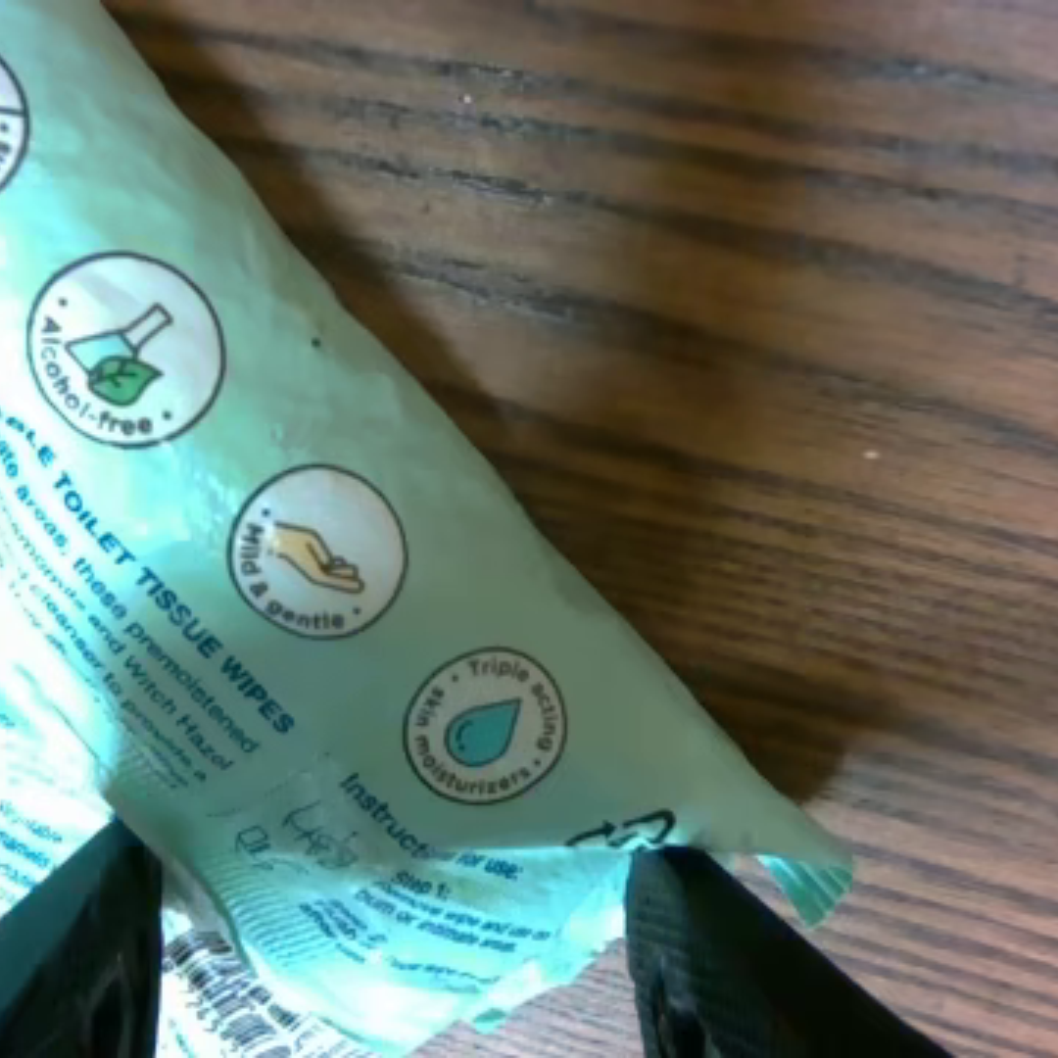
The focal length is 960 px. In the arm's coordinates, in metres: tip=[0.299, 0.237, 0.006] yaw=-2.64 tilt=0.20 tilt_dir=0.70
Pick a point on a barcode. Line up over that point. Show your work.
Barcode: at (224, 988)
Where the gripper would land: (418, 874)
Error right in the picture ≈ -0.018 m
Error up in the picture ≈ -0.012 m
Picture right, in the arm's axes = (cos(yaw), sin(yaw)) = (cos(-2.64), sin(-2.64)) = (-0.877, -0.481)
Picture up, in the arm's axes = (-sin(yaw), cos(yaw)) = (0.481, -0.877)
Move = error right × picture right + error up × picture up = -0.018 × (-0.877, -0.481) + (-0.012) × (0.481, -0.877) = (0.010, 0.019) m
New position = tip + move = (0.299, 0.237) + (0.010, 0.019) = (0.309, 0.256) m
Distance to move = √(0.010² + 0.019²) = 0.021 m
Lined up before the move (within 0.02 m)? 0.021 ≥ 0.02, so no
